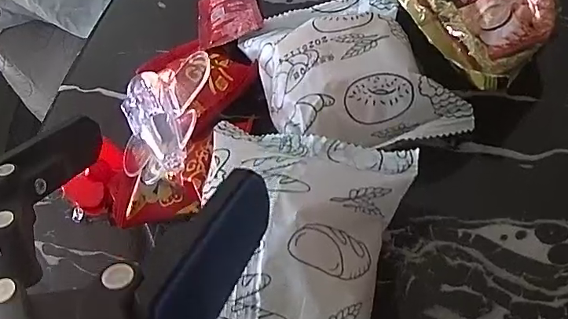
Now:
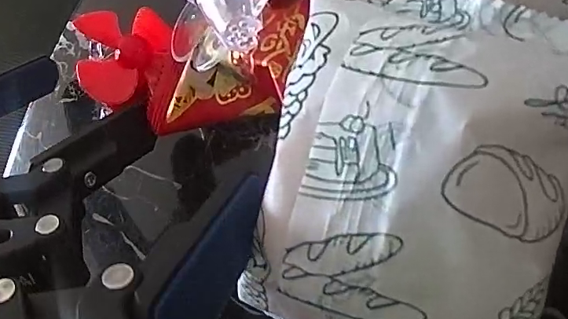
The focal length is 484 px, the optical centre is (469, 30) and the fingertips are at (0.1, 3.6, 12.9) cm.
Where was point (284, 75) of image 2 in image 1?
[201, 187]
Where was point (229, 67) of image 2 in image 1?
[167, 182]
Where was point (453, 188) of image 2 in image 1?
[293, 247]
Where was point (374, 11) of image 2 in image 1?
[251, 146]
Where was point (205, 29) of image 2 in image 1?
[148, 155]
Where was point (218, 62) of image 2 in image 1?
[160, 178]
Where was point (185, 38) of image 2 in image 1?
[133, 160]
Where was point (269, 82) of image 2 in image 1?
[194, 192]
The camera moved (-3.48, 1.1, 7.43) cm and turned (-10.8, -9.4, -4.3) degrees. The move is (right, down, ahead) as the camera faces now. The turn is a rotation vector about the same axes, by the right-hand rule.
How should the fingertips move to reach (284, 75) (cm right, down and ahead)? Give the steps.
In image 1: (201, 187)
Lens distortion: too large to triangulate
Depth by eye ≈ 13.2 cm
Right of the camera ≈ -5.4 cm
Down from the camera ≈ 1.3 cm
Offset = (right, down, depth) - fingertips = (-5.4, 1.3, 13.2) - (0.1, 3.6, 12.9) = (-5.5, -2.3, 0.3) cm
Between the fingers? no
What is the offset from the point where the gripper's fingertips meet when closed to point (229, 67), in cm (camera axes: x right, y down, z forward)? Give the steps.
In image 1: (167, 182)
Lens distortion: too large to triangulate
Depth by eye ≈ 13.8 cm
Right of the camera ≈ -7.5 cm
Down from the camera ≈ 1.2 cm
Offset = (right, down, depth) - fingertips = (-7.5, 1.2, 13.8) - (0.1, 3.6, 12.9) = (-7.6, -2.4, 0.9) cm
Between the fingers? no
